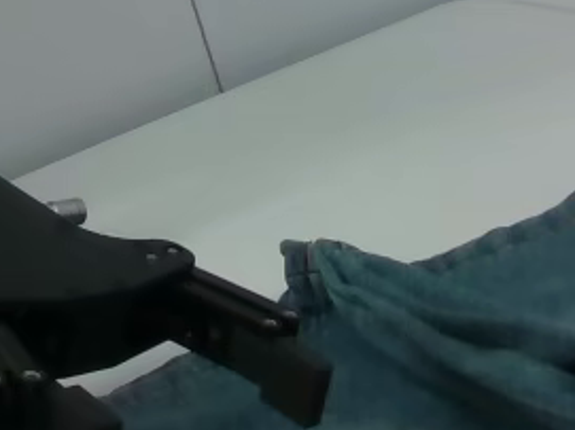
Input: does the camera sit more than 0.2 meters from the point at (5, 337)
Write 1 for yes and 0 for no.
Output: 1
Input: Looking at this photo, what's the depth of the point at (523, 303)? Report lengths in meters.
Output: 0.518 meters
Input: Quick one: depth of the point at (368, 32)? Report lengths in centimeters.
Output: 95.0 centimeters
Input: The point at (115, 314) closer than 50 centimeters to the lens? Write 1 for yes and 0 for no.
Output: 1
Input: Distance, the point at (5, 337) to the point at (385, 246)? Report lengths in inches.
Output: 12.1 inches
